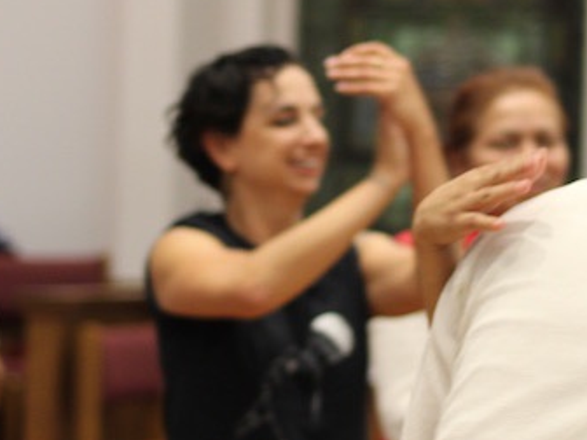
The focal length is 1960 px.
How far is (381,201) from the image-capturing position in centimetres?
332

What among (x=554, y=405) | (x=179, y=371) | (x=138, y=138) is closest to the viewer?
(x=554, y=405)

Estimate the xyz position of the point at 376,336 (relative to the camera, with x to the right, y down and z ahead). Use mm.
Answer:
(149, 209, 3510)

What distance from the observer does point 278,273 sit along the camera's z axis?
126 inches

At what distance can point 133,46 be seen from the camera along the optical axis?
8254mm

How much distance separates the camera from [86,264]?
8293 mm

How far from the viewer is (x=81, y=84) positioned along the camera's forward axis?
8.94 metres

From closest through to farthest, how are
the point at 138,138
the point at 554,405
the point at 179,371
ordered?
the point at 554,405 < the point at 179,371 < the point at 138,138

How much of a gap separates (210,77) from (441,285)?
4.23 ft

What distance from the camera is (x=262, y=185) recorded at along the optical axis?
11.4ft

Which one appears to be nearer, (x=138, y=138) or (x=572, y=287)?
(x=572, y=287)

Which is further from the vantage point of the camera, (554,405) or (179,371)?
(179,371)

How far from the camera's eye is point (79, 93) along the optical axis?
29.3 ft

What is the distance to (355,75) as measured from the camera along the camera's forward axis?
10.7 ft

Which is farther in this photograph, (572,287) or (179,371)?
(179,371)

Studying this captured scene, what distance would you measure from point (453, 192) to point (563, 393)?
1.20 feet

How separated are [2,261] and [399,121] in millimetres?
4988

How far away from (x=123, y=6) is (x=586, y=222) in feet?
21.3

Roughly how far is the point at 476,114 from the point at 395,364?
1.67 feet

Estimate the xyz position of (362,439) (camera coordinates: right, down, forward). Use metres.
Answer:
(0.12, 0.38, 3.38)

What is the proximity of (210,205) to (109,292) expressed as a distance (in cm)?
143

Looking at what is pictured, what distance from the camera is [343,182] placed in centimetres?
873

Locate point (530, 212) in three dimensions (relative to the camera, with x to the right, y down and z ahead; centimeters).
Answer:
(25, -1, 207)
